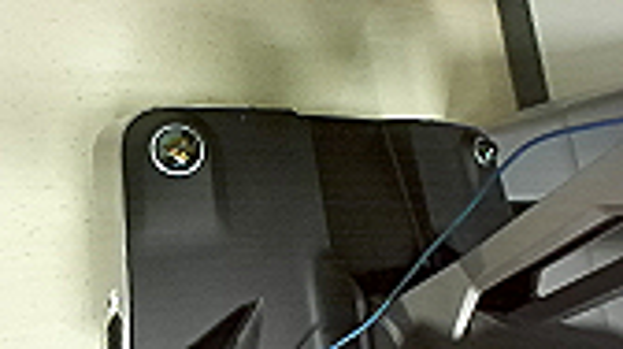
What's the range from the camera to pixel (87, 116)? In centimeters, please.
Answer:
about 59.6 cm
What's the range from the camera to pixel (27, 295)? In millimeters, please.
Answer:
about 522 mm
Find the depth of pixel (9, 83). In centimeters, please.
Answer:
about 55.4 cm
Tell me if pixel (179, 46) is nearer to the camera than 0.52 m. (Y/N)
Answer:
N
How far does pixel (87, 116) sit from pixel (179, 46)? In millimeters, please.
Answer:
about 226 mm
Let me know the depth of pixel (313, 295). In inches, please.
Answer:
about 15.4 in
